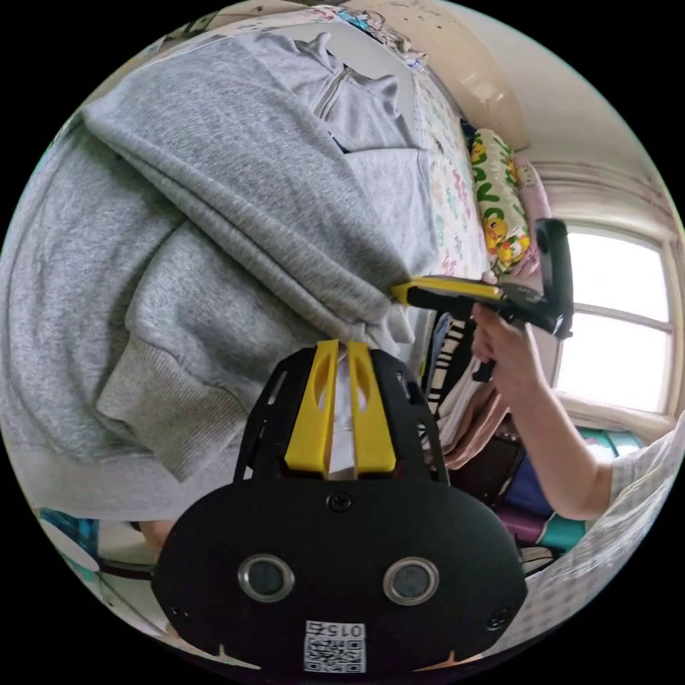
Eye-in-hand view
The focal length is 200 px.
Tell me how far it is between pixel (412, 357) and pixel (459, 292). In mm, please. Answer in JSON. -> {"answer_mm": 204}
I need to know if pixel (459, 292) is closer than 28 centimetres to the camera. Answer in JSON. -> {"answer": true}
